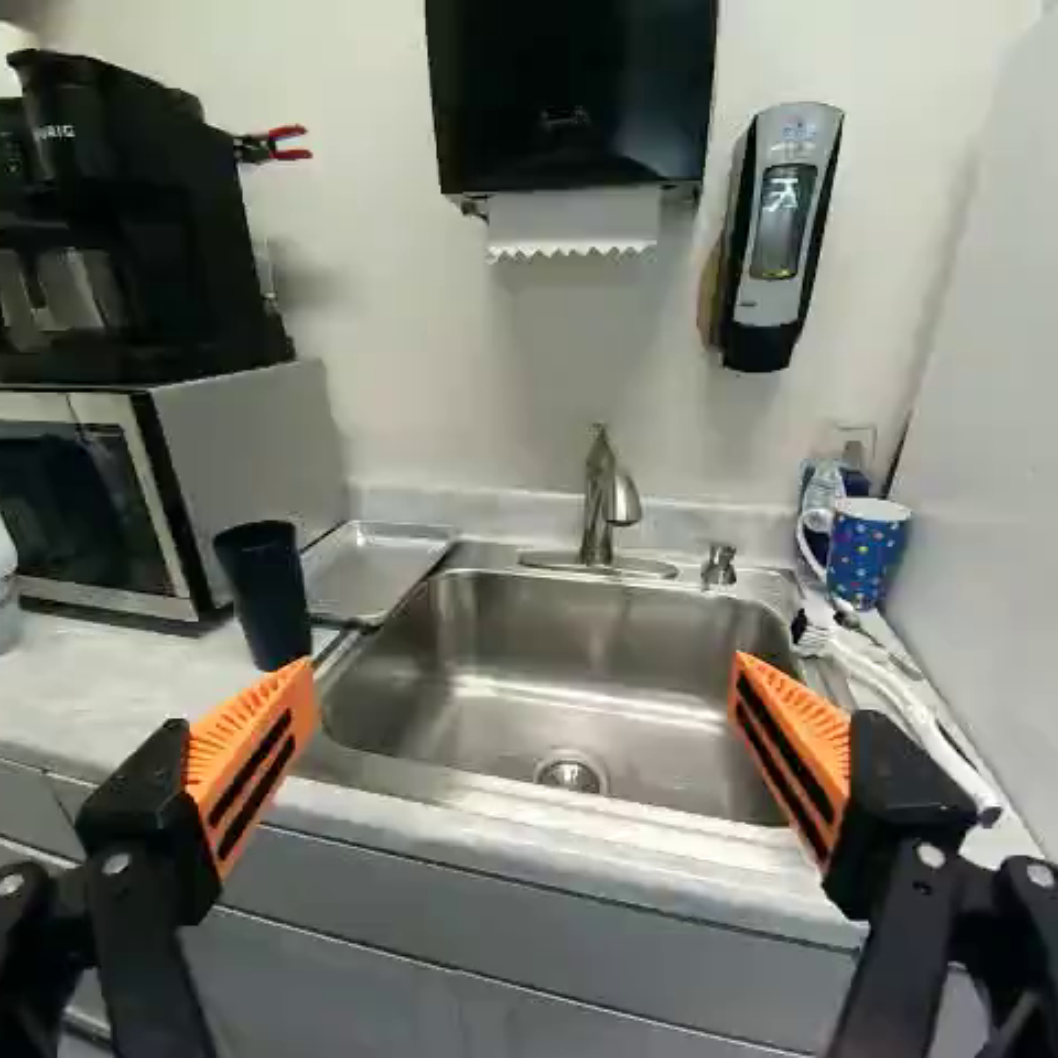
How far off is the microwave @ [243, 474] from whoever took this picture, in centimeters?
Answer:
Around 73.6 centimeters.
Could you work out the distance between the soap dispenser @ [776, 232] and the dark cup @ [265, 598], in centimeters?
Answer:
Around 75.7 centimeters.
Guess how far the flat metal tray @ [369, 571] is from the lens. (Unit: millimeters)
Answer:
Around 874 millimeters.
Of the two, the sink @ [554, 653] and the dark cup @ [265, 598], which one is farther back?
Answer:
The sink.
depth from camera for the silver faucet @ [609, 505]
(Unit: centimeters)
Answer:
Around 78.2 centimeters.
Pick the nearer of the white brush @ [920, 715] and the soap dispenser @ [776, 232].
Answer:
The white brush.
